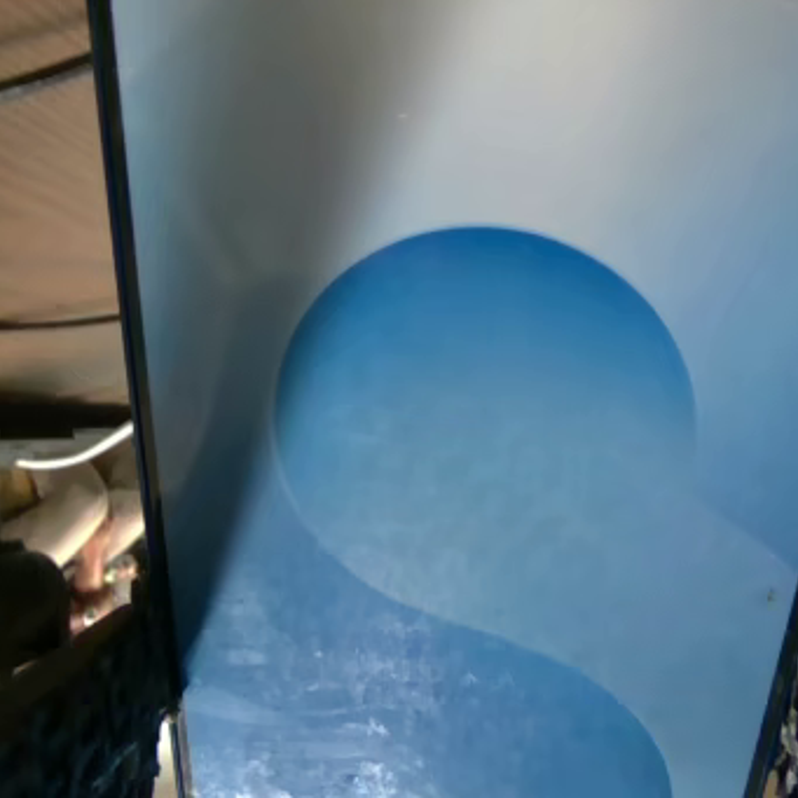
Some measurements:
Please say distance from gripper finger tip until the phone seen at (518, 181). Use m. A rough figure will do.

Estimated at 0.06 meters.

